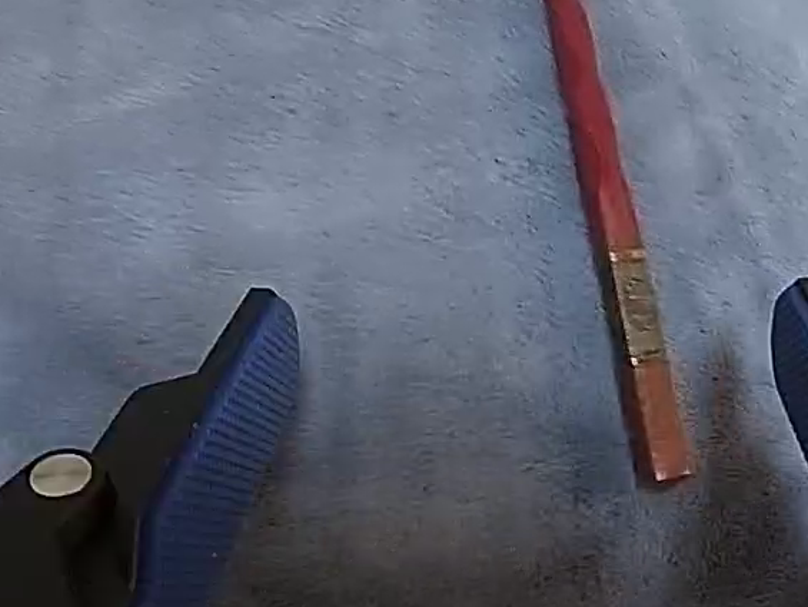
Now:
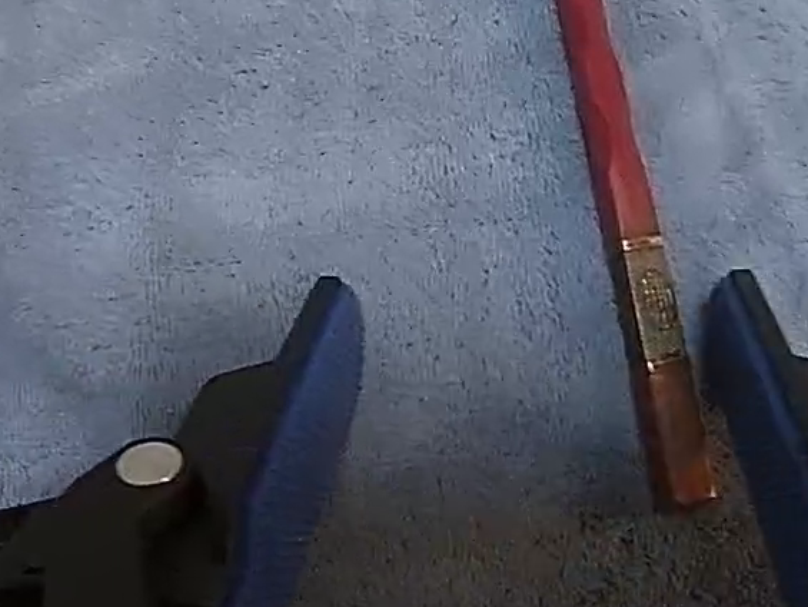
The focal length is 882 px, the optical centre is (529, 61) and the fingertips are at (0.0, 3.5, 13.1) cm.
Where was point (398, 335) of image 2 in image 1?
[414, 332]
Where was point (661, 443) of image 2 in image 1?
[643, 428]
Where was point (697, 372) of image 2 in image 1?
[674, 369]
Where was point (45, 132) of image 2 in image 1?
[89, 146]
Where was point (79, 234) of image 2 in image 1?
[123, 240]
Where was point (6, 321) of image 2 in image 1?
[54, 319]
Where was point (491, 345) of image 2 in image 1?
[495, 343]
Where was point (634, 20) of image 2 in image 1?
[620, 60]
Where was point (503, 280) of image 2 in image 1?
[506, 285]
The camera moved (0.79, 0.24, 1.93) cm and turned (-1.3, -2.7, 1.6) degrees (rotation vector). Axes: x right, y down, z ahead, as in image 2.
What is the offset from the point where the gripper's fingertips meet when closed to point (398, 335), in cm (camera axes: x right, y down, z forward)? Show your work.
In image 1: (414, 332)
Lens distortion: small
With the camera's turn undone = (414, 332) rotated by (1.3, 2.7, -1.6) degrees = (464, 311)
Disparity in x = 464 − 398 = 66 px
Pixels from centre = 464 − 529 = -65 px
Depth = (focal length × move right − pixels from centre × move ahead) ÷ disparity = (882 × 0.79 − (-65) × 1.93) ÷ 66 = (696.78 − (-125.45)) ÷ 66 = 822.23 ÷ 66 = 12.5 cm
Right of the camera = (x − centre x) × depth ÷ focal length = (398 − 529) × 12.5 ÷ 882 = -1.9 cm
Down from the camera = (y − centre y) × depth ÷ focal length = (335 − 61) × 12.5 ÷ 882 = 3.9 cm
From the fingertips = (right, down, depth) − fingertips = (-1.9, 3.9, 12.5) − (0.0, 3.5, 13.1) = (-1.9, 0.4, -0.6) cm
Between the fingers? yes
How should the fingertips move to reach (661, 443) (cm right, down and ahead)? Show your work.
In image 1: (643, 428)
Lens distortion: large, but it mostly cancels out here
With the camera's turn undone = (643, 428) rotated by (1.3, 2.7, -1.6) degrees = (694, 403)
Disparity in y = 403 − 443 = -40 px
Pixels from centre = 403 − 61 = 342 px
Depth = (focal length × move down − pixels from centre × move ahead) ÷ disparity = (882 × 0.24 − 342 × 1.93) ÷ (-40) = (211.68 − 660.06) ÷ (-40) = -448.38 ÷ (-40) = 11.2 cm
Right of the camera ≈ 1.8 cm
Down from the camera ≈ 5.2 cm
From the fingertips = (right, down, depth) − fingertips = (1.8, 5.2, 11.2) − (0.0, 3.5, 13.1) = (1.8, 1.7, -1.9) cm
Between the fingers? maybe
